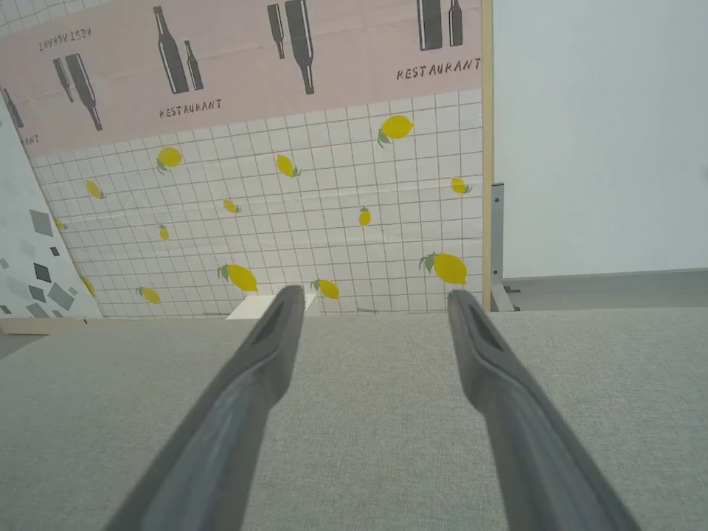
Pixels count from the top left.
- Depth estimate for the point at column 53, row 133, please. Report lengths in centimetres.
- Roughly 97.9 centimeters
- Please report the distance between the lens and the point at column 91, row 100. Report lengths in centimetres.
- Roughly 91.6 centimeters
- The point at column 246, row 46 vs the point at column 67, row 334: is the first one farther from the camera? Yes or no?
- Yes
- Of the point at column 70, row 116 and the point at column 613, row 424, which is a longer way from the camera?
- The point at column 70, row 116
